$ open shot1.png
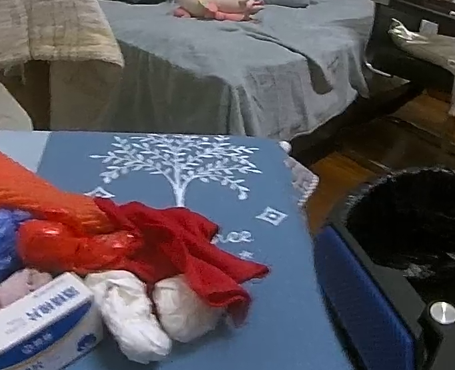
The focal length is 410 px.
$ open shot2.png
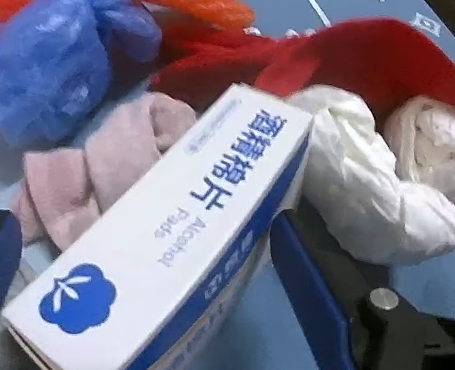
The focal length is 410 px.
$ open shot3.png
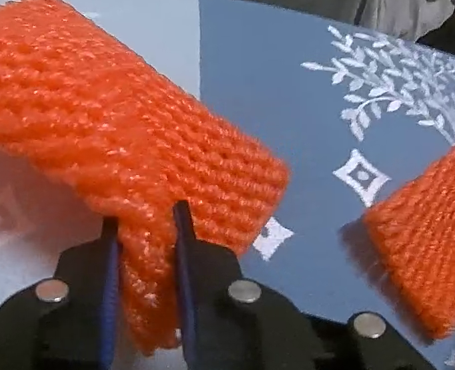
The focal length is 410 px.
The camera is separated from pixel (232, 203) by 14.3cm.
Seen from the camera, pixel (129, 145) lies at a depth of 11.3cm.
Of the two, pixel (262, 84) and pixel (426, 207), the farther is pixel (262, 84).
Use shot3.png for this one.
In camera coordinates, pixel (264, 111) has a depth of 20.6cm.
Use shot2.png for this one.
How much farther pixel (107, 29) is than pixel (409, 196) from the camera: 3.0cm.
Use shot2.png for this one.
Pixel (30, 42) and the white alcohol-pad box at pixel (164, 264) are 9.8cm apart.
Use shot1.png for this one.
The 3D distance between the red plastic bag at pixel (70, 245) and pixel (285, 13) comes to 147.2cm.
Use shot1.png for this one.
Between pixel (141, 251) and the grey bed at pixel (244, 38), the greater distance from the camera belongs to the grey bed at pixel (244, 38).
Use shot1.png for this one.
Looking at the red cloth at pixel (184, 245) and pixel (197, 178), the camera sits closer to the red cloth at pixel (184, 245).
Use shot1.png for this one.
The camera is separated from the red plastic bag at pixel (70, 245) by 29.8cm.
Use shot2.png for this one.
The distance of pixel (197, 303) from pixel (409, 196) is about 7.5cm.
